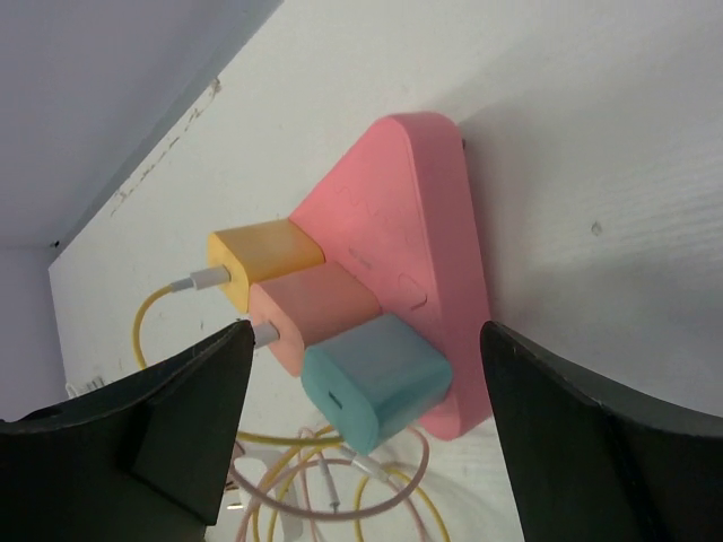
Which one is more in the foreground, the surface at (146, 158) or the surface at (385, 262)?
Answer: The surface at (385, 262) is nearer the lens.
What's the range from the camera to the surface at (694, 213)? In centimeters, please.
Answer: It's about 14.5 cm away.
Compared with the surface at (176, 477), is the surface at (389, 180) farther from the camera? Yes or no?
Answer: Yes
